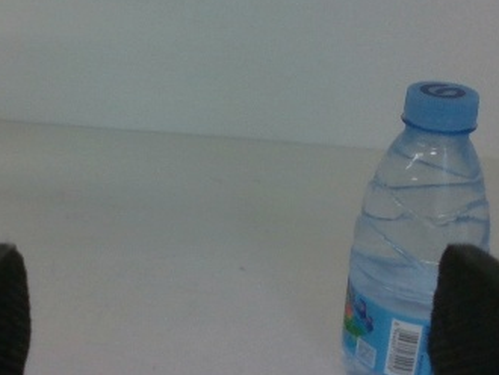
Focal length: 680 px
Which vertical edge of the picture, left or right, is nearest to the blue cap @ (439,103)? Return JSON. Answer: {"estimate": "right"}
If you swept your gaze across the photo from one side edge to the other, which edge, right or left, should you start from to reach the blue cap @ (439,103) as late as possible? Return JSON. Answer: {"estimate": "left"}
